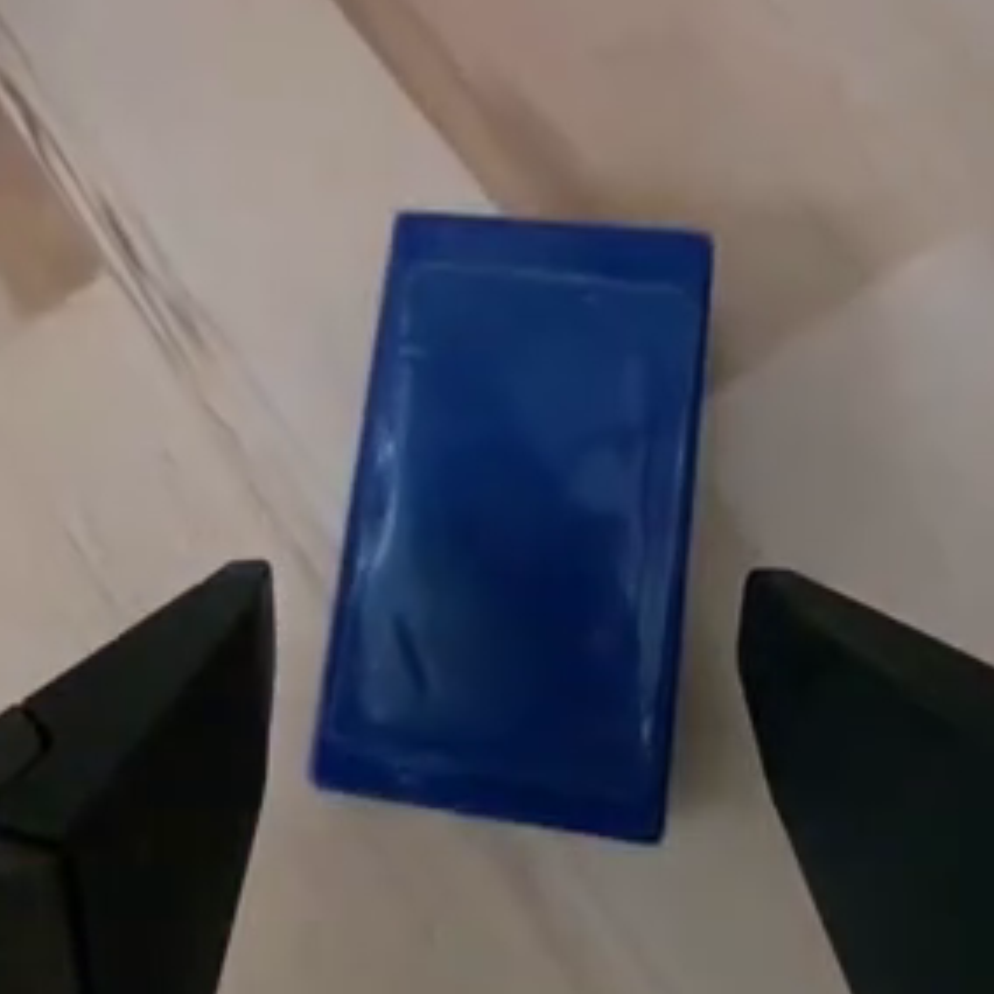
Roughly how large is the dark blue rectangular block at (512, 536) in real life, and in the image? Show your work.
Real size ≈ 6.1 cm
Endpoints: (486, 817), (543, 221)
Size in pixels = √((543 - 486)² + (817 - 221)²) = 599 px
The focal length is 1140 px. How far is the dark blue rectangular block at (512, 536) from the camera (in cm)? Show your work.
Depth = focal length · real size / size in pixels = 1140 · 6.1 / 599 = 11.6 cm
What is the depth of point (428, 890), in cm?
12.0
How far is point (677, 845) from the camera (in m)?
0.118
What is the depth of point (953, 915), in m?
0.073
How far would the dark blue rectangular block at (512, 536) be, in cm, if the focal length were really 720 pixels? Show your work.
Depth = focal length · real size / size in pixels = 720 · 6.1 / 599 = 7.3 cm
